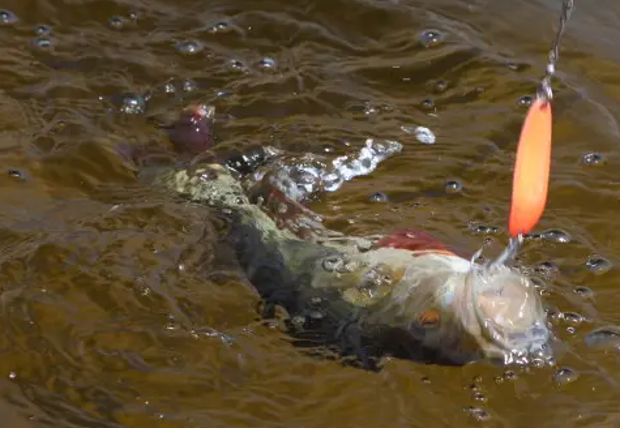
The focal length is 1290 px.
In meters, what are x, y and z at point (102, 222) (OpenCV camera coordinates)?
(-0.70, 0.03, 4.38)

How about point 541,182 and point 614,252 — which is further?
point 614,252

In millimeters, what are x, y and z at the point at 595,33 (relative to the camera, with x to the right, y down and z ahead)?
(1294, -818, 5862)

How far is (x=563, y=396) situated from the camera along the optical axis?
3.83 m

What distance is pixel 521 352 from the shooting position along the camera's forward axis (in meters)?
3.75

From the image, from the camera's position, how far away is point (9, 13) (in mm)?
5504

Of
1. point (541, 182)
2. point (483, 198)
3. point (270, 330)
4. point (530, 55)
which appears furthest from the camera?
point (530, 55)

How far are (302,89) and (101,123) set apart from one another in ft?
2.75

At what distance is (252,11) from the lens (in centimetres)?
569

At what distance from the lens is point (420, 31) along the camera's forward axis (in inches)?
222

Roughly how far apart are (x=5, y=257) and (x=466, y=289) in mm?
1565

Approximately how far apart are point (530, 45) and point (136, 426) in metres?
2.84

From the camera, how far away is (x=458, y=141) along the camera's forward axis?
497 centimetres

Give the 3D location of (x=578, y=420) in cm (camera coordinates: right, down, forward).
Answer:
(78, 60, 376)

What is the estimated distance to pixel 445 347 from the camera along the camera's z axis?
11.8 feet

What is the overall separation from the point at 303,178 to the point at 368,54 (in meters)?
1.05

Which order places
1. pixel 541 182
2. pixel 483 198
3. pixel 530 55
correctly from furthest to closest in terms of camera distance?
pixel 530 55 → pixel 483 198 → pixel 541 182

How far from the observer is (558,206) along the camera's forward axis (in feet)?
15.3

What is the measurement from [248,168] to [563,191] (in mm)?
1160

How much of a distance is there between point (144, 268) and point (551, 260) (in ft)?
4.46

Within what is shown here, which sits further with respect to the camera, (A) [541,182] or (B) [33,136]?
(B) [33,136]

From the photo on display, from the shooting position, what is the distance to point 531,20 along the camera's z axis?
19.2 ft
